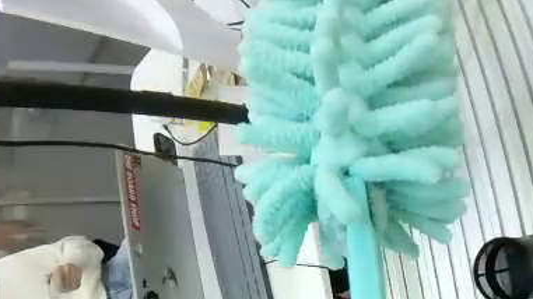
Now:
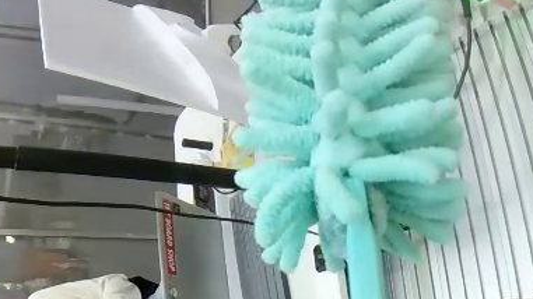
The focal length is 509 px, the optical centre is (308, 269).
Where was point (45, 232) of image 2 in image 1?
[1, 201]
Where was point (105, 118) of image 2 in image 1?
[57, 80]
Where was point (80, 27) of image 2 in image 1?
out of view
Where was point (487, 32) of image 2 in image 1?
out of view
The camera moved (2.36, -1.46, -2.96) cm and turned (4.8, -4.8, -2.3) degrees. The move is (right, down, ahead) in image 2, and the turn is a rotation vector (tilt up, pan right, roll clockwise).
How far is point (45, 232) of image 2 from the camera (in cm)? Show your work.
Match in image 1: (1, 201)
Lens distortion: too large to triangulate
Estimated depth ≈ 201.4 cm
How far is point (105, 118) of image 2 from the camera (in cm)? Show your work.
Match in image 1: (57, 80)
Lens distortion: too large to triangulate
Estimated depth ≈ 225.6 cm
